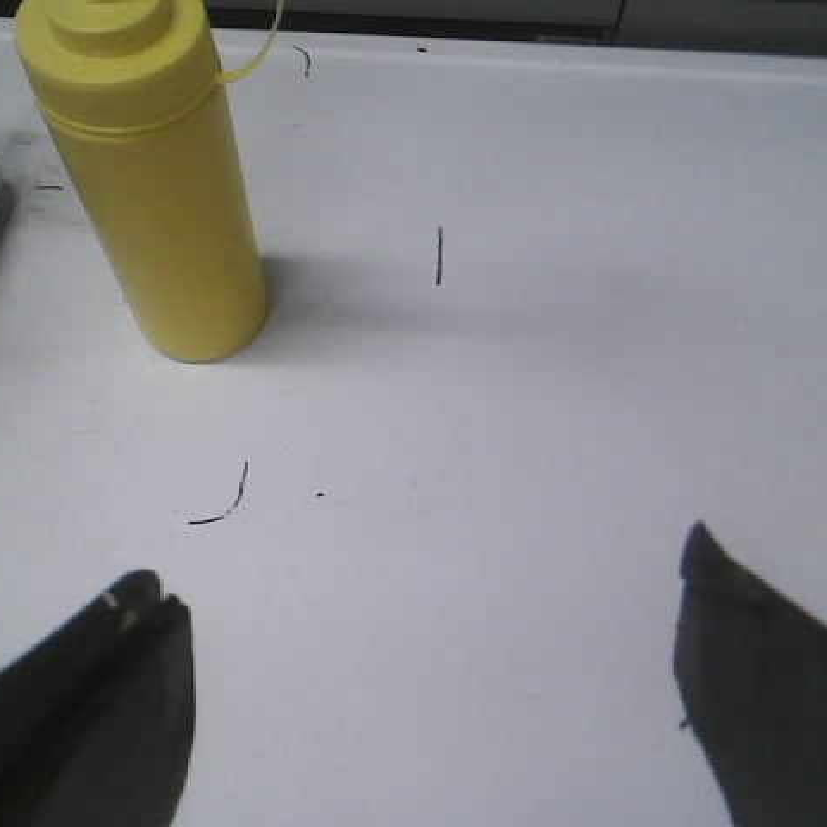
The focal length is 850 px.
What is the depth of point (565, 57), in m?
0.518
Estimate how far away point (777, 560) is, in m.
0.365
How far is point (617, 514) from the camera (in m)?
0.373
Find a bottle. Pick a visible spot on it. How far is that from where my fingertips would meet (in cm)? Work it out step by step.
Where the fingertips would meet: pixel (433, 626), depth ≈ 11.7 cm
Bottle: pixel (124, 73), depth ≈ 26.3 cm
Ahead = object depth - fingertip depth = 26.3 - 11.7 = 14.6 cm
Right of the fingertips ≈ -9.1 cm
Down from the fingertips ≈ -13.0 cm
Total distance = √(ahead² + right² + down²) = √(14.6² + (-9.1)² + (-13.0)²) = 21.6 cm
